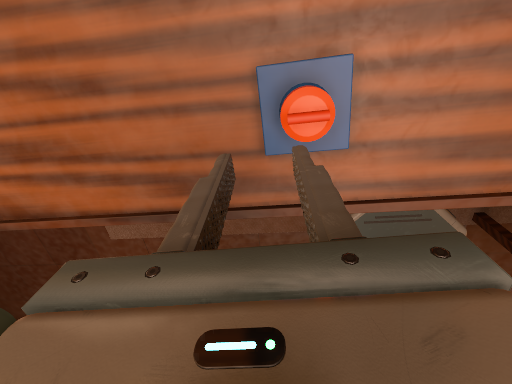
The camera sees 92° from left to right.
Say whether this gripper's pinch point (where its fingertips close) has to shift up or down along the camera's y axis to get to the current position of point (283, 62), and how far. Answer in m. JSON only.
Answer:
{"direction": "up", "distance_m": 0.131}

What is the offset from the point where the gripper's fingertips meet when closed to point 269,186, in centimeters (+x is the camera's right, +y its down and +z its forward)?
(1.5, 1.5, 17.4)

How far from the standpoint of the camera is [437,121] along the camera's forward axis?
31.5 cm

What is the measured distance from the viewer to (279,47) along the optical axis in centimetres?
29.3

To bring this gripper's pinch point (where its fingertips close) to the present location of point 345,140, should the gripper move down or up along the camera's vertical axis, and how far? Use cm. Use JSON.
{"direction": "up", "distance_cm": 4.2}

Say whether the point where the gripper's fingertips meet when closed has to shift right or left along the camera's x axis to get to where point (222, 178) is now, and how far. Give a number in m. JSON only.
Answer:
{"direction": "left", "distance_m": 0.028}

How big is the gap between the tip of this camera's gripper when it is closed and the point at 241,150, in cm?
15.7

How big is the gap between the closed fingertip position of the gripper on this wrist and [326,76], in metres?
0.155

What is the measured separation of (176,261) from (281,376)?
4.6 centimetres

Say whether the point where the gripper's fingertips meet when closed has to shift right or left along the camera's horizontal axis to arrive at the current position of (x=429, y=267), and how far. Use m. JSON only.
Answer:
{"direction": "right", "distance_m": 0.039}

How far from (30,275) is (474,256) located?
7.965 feet

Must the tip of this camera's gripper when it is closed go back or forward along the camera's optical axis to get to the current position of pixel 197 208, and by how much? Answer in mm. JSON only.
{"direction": "back", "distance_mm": 79}

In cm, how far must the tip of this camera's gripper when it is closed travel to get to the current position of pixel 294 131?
9.3

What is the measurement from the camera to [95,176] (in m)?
0.401

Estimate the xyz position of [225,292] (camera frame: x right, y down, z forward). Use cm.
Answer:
(-0.8, 2.6, 6.6)

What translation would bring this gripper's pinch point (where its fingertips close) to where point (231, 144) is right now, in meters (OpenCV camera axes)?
(-0.041, -0.044, 0.148)

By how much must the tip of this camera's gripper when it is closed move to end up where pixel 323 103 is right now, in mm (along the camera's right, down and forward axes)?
(66, -70, 57)

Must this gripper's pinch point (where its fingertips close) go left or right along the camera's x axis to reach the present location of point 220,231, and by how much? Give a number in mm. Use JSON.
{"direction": "left", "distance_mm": 26}

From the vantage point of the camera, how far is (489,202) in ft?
1.138

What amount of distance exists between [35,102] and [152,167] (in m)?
0.179
